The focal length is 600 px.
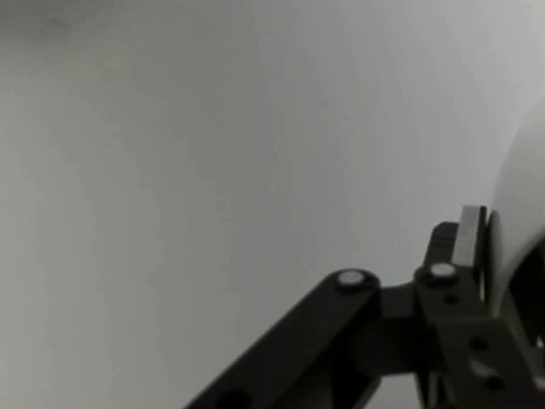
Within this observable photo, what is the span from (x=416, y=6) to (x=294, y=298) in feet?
0.407

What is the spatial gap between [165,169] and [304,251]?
0.061 metres

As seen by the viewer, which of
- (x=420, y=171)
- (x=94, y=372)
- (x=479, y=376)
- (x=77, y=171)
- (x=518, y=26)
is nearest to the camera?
(x=479, y=376)

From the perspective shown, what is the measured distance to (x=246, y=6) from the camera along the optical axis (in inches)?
8.14

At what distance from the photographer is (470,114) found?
20.8 centimetres

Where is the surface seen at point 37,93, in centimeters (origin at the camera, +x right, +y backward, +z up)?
(-8.3, -23.1, 4.1)

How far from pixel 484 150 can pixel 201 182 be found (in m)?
0.107

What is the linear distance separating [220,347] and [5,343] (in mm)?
90

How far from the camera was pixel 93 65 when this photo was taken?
0.735ft

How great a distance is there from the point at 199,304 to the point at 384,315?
0.148 m

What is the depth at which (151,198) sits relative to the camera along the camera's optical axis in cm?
24.1

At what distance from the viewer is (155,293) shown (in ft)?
0.842

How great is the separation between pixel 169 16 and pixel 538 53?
129 mm

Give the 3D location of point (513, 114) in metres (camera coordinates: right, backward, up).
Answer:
(0.087, -0.205, 0.033)

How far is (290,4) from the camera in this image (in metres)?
0.204

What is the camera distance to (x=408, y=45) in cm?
20.2

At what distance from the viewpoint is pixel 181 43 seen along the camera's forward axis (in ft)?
0.707

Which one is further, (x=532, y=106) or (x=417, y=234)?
(x=417, y=234)

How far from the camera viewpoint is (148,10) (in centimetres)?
21.3

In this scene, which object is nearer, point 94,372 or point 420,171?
point 420,171

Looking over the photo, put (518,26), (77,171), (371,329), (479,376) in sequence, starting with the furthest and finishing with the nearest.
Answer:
(77,171) > (518,26) > (371,329) > (479,376)

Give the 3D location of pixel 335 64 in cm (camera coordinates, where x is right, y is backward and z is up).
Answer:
(2.3, -20.9, 5.0)
